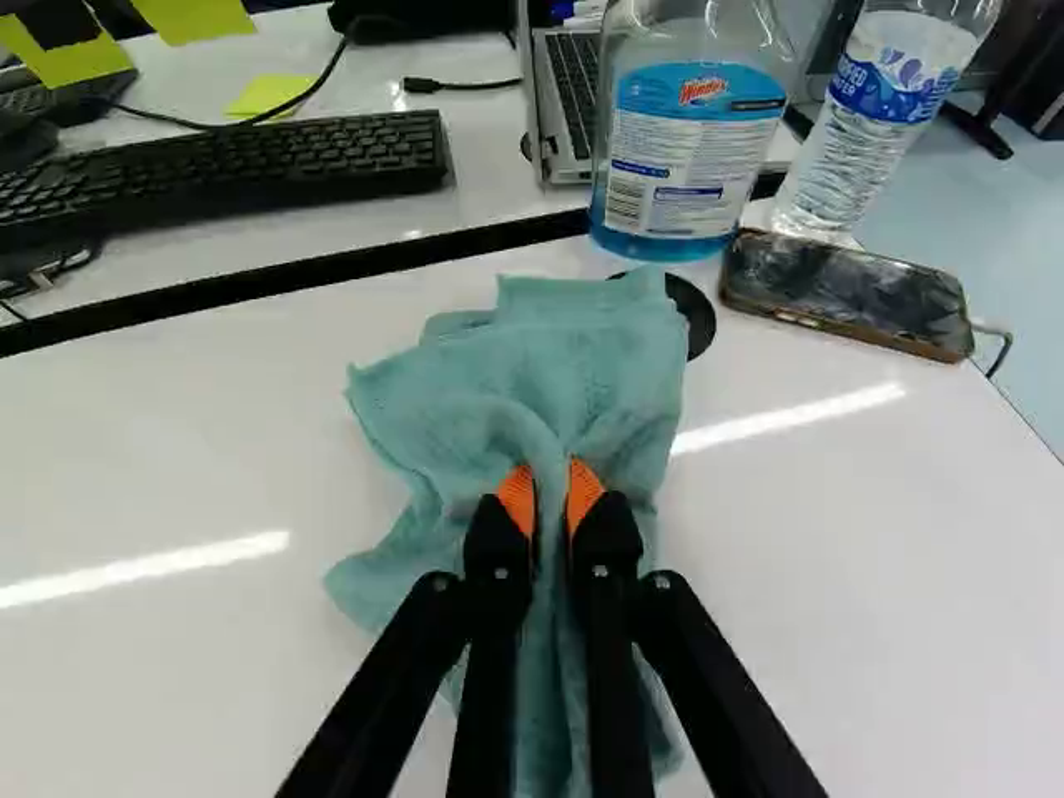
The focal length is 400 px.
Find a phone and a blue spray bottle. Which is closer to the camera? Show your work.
Phone: pixel (848, 298), depth ≈ 27.1 cm
Blue spray bottle: pixel (675, 152), depth ≈ 23.5 cm
Comparison: 23.5 < 27.1
Closer to the camera: blue spray bottle
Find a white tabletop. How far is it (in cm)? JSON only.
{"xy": [200, 451], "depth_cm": 22.9}
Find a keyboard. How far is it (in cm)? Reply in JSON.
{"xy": [231, 162], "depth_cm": 31.9}
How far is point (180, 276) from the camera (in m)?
0.297
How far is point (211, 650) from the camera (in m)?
0.178
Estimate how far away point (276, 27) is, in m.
0.538
